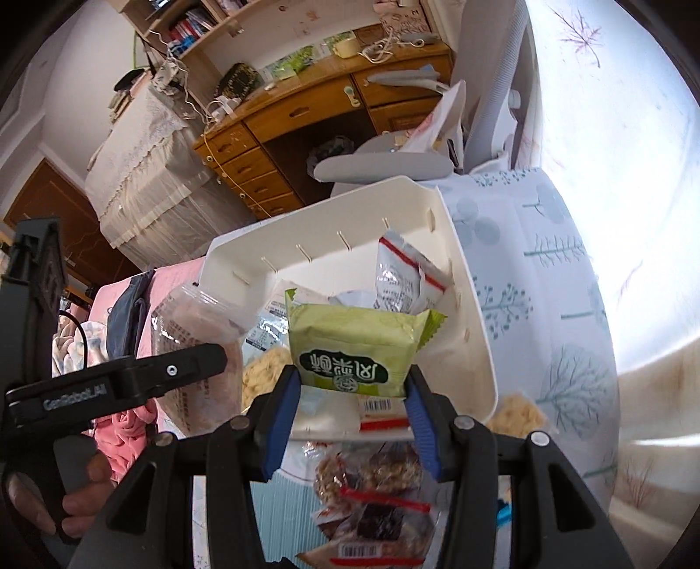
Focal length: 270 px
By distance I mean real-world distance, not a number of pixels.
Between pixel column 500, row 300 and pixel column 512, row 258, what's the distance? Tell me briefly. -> Roughly 2 in in a straight line.
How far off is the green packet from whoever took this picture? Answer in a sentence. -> It's 4 in away.
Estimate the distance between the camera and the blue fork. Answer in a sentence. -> I don't see a blue fork.
